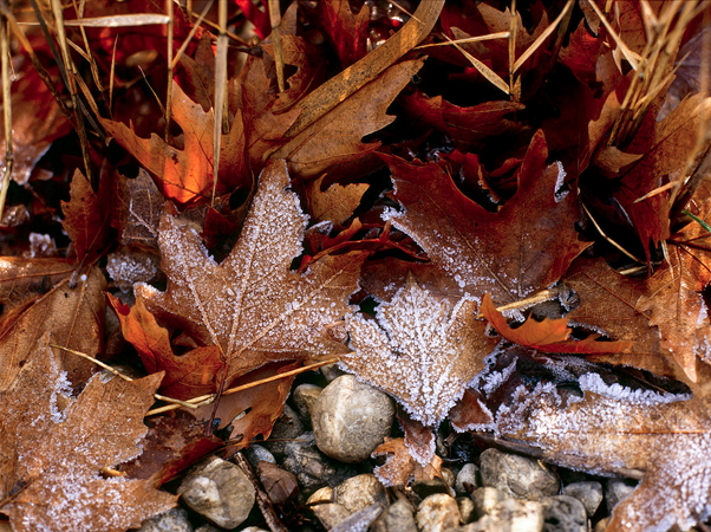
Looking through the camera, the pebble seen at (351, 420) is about 13 in away.
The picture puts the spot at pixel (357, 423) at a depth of 13 in.
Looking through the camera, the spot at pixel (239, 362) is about 14 in away.
